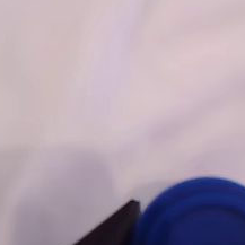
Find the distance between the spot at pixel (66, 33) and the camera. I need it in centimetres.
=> ~18.7 cm
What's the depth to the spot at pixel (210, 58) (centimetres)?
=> ~18.1 cm
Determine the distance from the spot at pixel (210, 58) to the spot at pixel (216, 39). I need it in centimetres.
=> ~0.7 cm
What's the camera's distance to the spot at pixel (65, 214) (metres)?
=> ~0.182 m
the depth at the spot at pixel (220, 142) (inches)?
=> ~7.0 in
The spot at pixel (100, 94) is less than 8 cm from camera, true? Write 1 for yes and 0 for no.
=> 0
